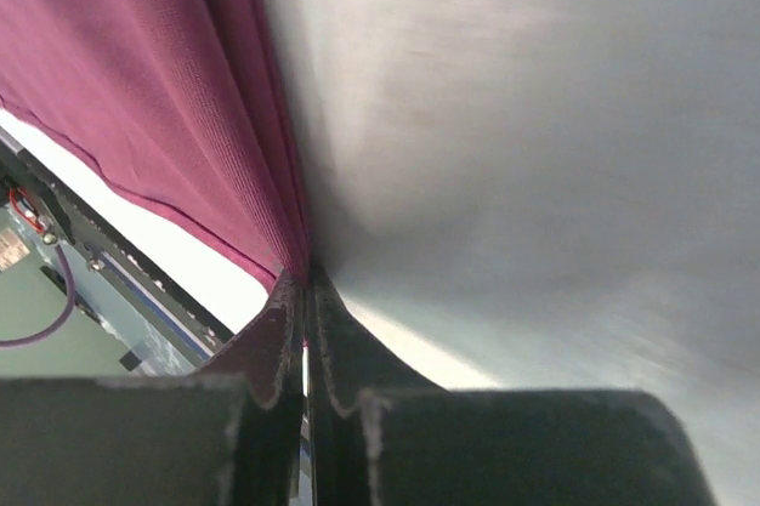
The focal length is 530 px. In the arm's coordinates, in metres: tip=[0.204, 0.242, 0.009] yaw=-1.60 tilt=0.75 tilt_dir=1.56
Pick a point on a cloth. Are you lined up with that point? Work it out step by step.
Cloth: at (106, 17)
Going straight down, the gripper lands at: (311, 270)
Gap right in the picture ≈ -0.069 m
Gap up in the picture ≈ 0.054 m
Picture right, in the arm's axes = (cos(yaw), sin(yaw)) = (cos(-1.60), sin(-1.60)) = (-0.029, -1.000)
Picture up, in the arm's axes = (-sin(yaw), cos(yaw)) = (1.000, -0.029)
Move = gap right · picture right + gap up · picture up = -0.069 · (-0.029, -1.000) + 0.054 · (1.000, -0.029) = (0.056, 0.067) m
Target = tip + move = (0.204, 0.242) + (0.056, 0.067) = (0.260, 0.309) m
Length of the move = √(0.056² + 0.067²) = 0.087 m
Lined up (within 0.02 m)? 0.087 ≥ 0.02, so no
